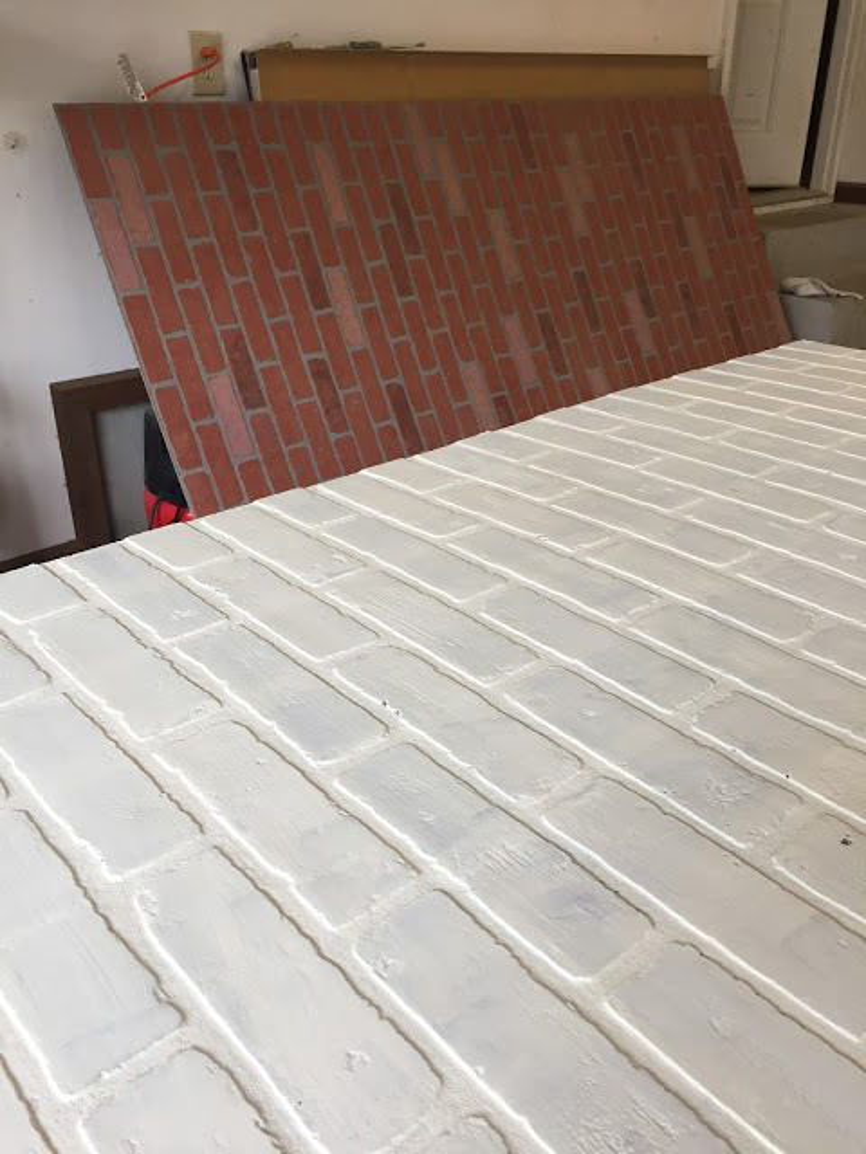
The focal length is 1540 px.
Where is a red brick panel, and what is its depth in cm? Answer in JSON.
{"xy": [410, 271], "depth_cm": 458.9}
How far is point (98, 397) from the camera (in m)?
4.34
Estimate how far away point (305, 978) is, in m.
2.32
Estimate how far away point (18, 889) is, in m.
2.41
